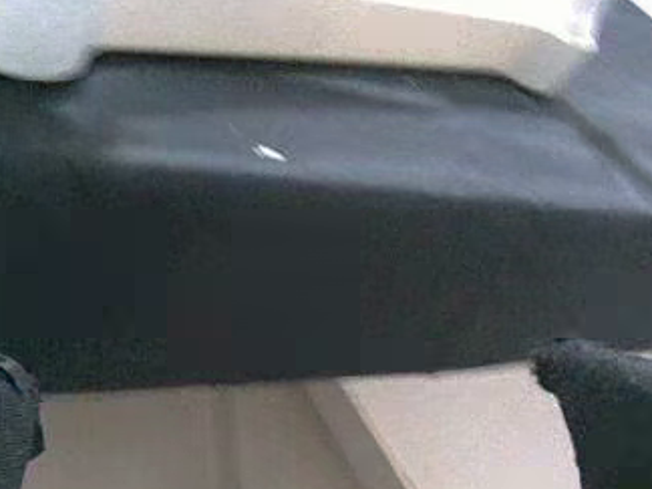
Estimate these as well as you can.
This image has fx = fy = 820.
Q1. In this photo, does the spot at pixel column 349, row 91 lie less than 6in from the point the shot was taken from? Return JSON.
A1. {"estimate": false}

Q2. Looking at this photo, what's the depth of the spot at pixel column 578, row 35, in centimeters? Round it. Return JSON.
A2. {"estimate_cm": 49}

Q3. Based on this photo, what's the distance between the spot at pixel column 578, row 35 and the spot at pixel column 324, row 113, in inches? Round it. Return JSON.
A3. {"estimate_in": 8}

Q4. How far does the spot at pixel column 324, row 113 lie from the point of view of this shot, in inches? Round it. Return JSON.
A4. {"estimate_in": 14}

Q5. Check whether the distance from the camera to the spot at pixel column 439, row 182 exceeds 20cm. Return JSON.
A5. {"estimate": true}

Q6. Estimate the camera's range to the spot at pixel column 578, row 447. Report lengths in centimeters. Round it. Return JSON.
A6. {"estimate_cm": 10}

